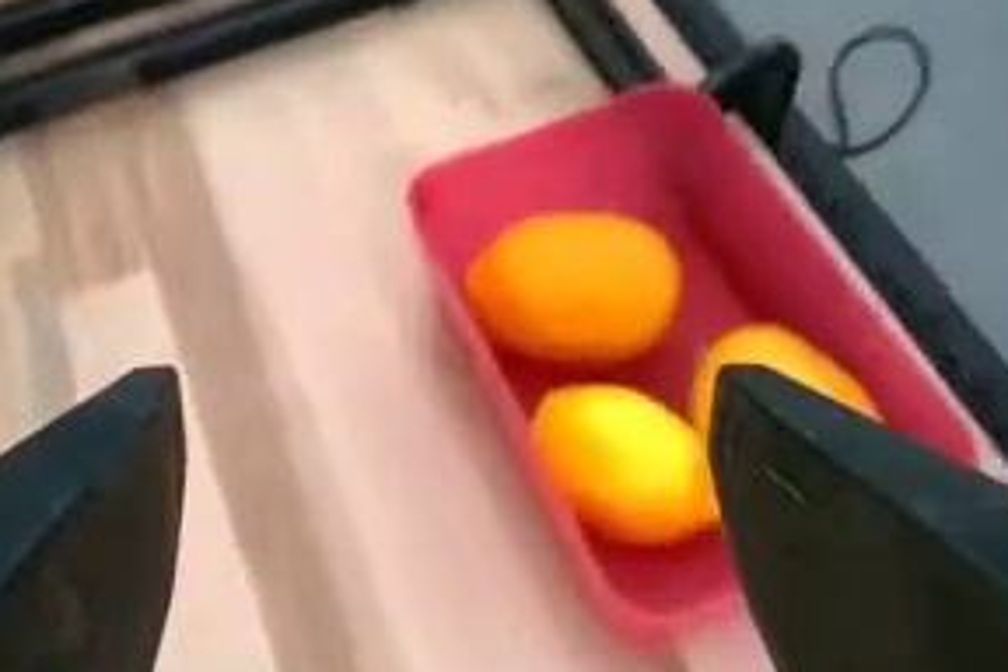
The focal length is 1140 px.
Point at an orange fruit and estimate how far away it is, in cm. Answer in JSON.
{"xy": [575, 278], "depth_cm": 41.6}
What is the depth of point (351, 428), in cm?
44.6
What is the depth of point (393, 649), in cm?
39.7
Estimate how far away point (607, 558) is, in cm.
39.9
